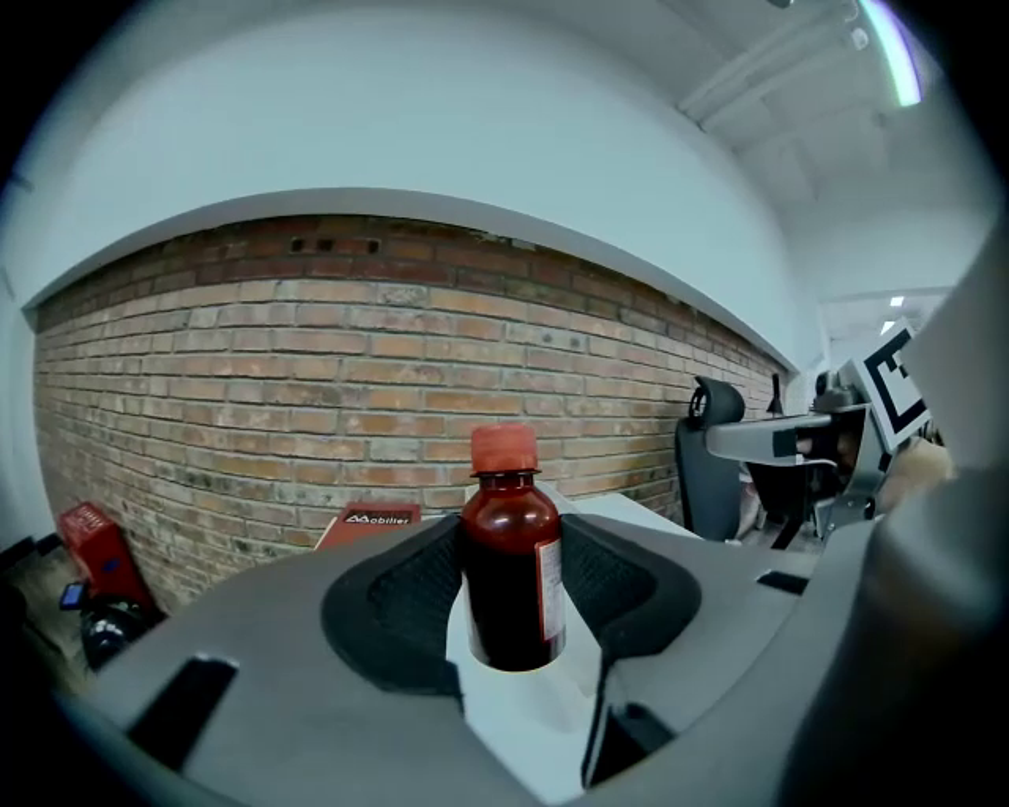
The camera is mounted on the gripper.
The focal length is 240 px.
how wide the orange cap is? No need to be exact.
2 cm
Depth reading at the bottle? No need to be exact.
8 cm
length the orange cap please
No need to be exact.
3 cm
